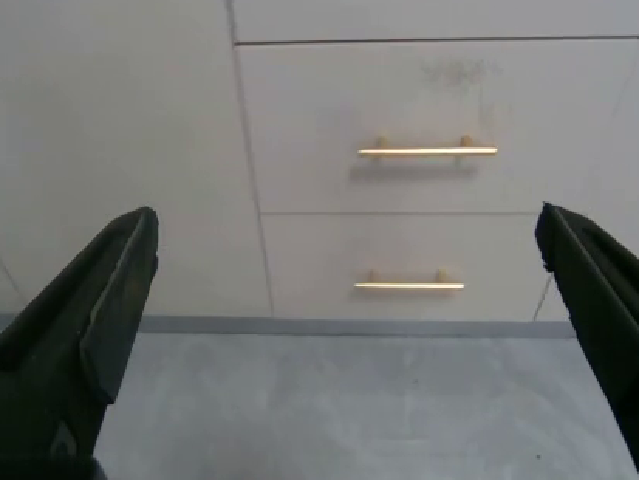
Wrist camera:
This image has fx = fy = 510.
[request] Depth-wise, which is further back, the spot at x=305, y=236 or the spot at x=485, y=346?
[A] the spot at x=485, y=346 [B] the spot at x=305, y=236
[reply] A
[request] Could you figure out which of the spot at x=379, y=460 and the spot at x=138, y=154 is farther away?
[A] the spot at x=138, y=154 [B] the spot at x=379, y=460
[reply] B
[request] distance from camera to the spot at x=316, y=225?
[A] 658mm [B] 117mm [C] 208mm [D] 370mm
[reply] A
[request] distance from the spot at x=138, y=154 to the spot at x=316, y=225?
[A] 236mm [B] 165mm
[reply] A
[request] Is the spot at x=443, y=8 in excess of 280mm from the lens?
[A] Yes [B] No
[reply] A
